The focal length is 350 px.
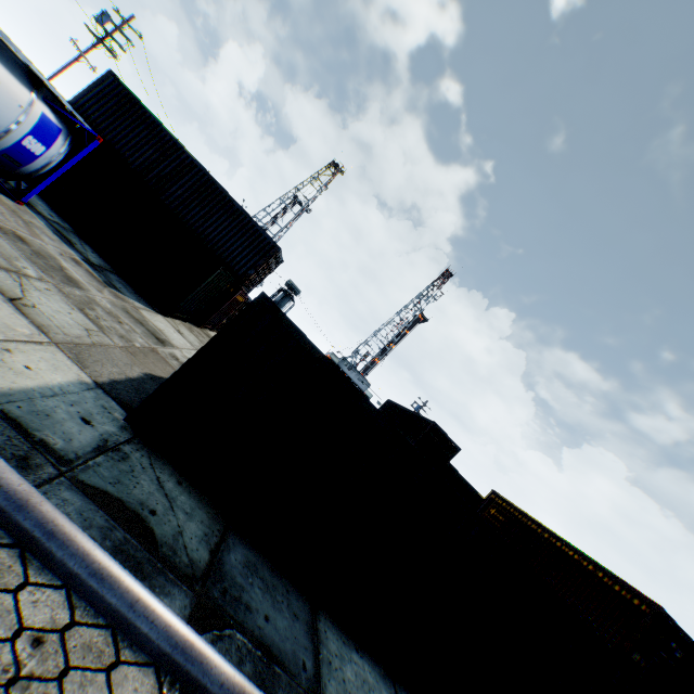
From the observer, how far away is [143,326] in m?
10.3

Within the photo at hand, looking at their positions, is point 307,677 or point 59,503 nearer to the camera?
point 59,503

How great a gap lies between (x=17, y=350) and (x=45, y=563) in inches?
227

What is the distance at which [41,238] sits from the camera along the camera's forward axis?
30.3ft

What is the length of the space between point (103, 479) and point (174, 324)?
1076cm

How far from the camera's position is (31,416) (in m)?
4.02

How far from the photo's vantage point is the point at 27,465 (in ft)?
11.4

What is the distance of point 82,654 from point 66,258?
1021cm

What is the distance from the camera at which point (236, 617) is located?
4.12m

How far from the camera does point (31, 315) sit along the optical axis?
5.78m

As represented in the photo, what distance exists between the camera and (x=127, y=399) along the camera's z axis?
6.12m

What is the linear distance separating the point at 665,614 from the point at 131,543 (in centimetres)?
2031

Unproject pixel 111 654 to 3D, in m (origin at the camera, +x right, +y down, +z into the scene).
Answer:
(-1.86, 2.42, 2.73)

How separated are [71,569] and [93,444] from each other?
4889mm

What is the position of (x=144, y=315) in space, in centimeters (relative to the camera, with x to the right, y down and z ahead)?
(-668, -106, 1145)

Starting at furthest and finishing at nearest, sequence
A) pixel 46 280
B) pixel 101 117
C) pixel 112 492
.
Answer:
pixel 101 117 > pixel 46 280 > pixel 112 492

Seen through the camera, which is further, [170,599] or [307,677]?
[307,677]

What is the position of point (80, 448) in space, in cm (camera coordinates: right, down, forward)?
(-326, 124, 425)

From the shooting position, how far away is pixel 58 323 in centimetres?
626

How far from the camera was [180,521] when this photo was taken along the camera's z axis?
4.68 metres

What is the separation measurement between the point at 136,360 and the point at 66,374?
2645mm

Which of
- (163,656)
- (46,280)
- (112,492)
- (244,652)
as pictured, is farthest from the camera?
(46,280)
